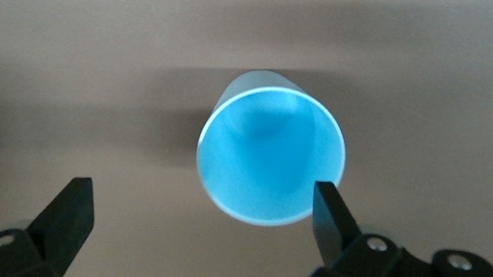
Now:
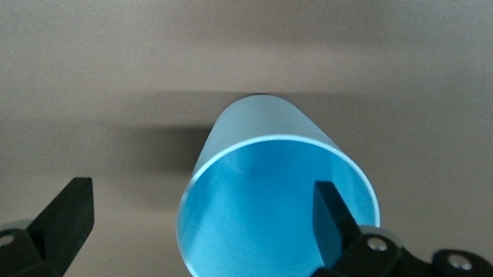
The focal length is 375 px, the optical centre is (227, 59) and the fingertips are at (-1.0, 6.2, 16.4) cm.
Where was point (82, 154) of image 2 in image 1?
[113, 124]
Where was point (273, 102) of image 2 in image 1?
[272, 76]
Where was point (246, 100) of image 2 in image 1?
[249, 74]
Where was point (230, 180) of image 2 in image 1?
[237, 139]
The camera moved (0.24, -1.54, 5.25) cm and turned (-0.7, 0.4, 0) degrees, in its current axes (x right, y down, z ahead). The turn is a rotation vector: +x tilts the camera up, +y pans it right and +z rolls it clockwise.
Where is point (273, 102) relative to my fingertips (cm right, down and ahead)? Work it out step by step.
In image 1: (272, 76)
Lens distortion: small
Without the rotation = (272, 76) rotated by (0.7, -0.4, 0) degrees = (269, 71)
Parallax in y = 71 − 102 = -31 px
Pixels from centre = 71 − 59 = 12 px
Depth = (focal length × move down − pixels from centre × move ahead) / parallax = (375 × (-1.54) − 12 × 5.25) / (-31) = (-577.5 − 63) / (-31) = -640.5 / (-31) = 20.7 cm
Right of the camera = (x − centre x) × depth / focal length = (273 − 227) × 20.7 / 375 = 2.5 cm
Down from the camera = (y − centre y) × depth / focal length = (102 − 59) × 20.7 / 375 = 2.4 cm
From the fingertips = (right, down, depth) − fingertips = (2.5, 2.4, 20.7) − (-1.0, 6.2, 16.4) = (3.5, -3.8, 4.3) cm
Between the fingers? no
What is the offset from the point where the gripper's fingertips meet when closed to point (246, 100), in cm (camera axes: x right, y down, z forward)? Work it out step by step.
In image 1: (249, 74)
Lens distortion: small
Without the rotation = (249, 74) rotated by (0.7, -0.4, 0) degrees = (246, 69)
Parallax in y = 69 − 100 = -31 px
Pixels from centre = 69 − 59 = 10 px
Depth = (focal length × move down − pixels from centre × move ahead) / parallax = (375 × (-1.54) − 10 × 5.25) / (-31) = (-577.5 − 52.5) / (-31) = -630 / (-31) = 20.3 cm
Right of the camera = (x − centre x) × depth / focal length = (246 − 227) × 20.3 / 375 = 1.0 cm
Down from the camera = (y − centre y) × depth / focal length = (100 − 59) × 20.3 / 375 = 2.2 cm
From the fingertips = (right, down, depth) − fingertips = (1.0, 2.2, 20.3) − (-1.0, 6.2, 16.4) = (2.0, -4.0, 3.9) cm
Between the fingers? no
